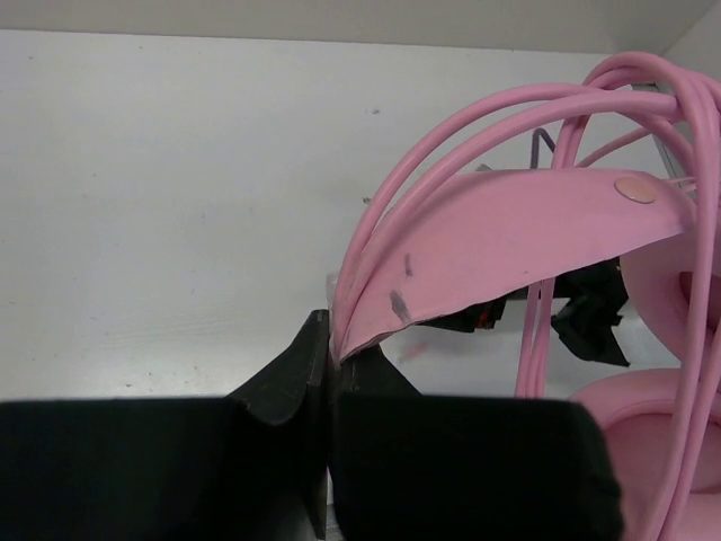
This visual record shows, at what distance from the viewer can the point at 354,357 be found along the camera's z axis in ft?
0.34

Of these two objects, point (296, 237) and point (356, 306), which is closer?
point (356, 306)

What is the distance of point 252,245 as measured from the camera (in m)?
0.60

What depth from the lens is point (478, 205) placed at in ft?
0.37

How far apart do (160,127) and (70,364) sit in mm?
342

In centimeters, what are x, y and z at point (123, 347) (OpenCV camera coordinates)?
(-28.3, 8.7, 52.4)

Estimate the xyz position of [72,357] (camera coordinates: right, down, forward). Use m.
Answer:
(-0.335, 0.097, 0.509)

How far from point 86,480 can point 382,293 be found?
77 mm

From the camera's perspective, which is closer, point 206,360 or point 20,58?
point 206,360

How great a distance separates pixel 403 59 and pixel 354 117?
0.539ft

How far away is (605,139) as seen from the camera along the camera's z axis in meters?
0.79

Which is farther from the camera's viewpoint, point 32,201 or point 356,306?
point 32,201

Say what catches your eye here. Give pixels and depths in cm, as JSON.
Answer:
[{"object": "headband", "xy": [507, 225], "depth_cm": 10.6}]

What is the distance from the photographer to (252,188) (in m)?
0.63

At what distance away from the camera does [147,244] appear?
57.1cm

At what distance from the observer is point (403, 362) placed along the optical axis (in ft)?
1.90

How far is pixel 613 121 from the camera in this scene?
810mm

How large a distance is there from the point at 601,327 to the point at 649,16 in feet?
2.24
